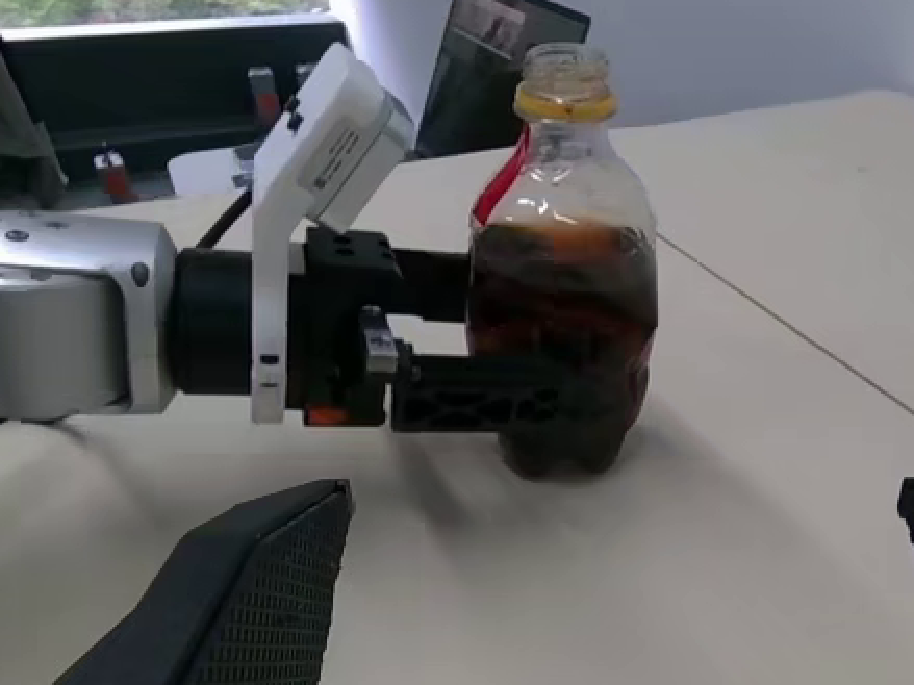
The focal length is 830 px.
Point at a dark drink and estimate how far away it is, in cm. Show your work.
Pixel: (565, 296)
Edge pixels: (471, 350), (648, 350)
Apparent size = 648 − 471 = 177 px
True size ≈ 6.3 cm
Depth = focal length × true size ÷ apparent size = 830 × 6.3 ÷ 177 = 29.5 cm
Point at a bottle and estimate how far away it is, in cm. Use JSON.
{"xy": [561, 223], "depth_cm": 26.7}
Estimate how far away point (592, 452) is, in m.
0.31
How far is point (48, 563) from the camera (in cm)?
29.0
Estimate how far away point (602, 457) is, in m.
0.32
